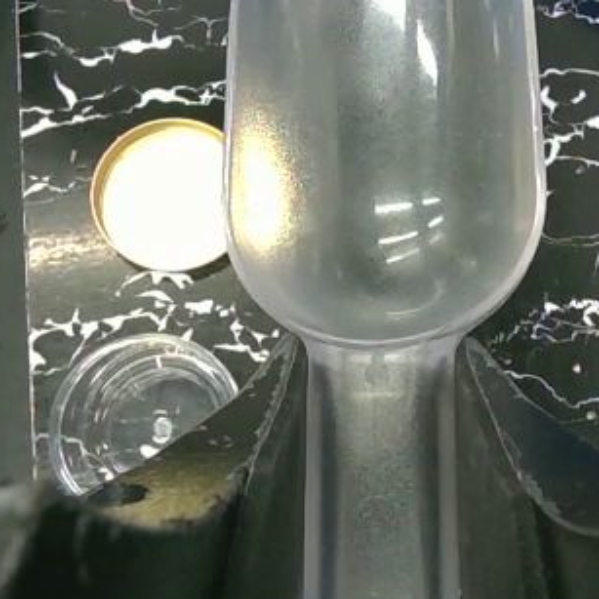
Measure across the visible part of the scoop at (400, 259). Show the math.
Physical size ≈ 5.3 cm
Edges: (231, 259), (529, 259)
Apparent size = 529 − 231 = 298 px
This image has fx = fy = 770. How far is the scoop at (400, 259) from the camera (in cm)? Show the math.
Distance from the camera = focal length × physical size / apparent size = 770 × 5.3 / 298 = 13.7 cm
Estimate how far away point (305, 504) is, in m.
0.11
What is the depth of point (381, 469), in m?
0.13
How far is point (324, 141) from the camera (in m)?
0.14
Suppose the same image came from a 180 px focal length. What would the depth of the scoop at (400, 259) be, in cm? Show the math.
Distance from the camera = focal length × physical size / apparent size = 180 × 5.3 / 298 = 3.2 cm
